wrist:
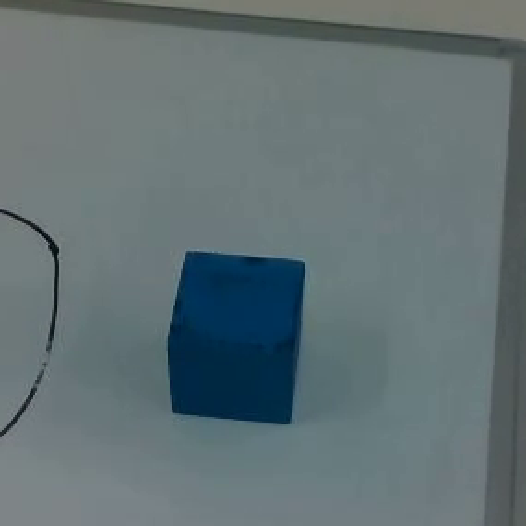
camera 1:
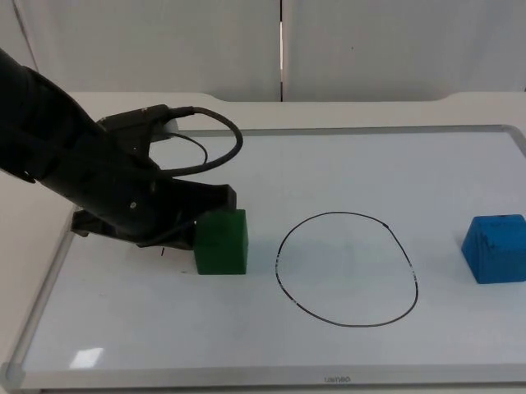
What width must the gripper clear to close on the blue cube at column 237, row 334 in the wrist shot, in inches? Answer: 2.0 inches
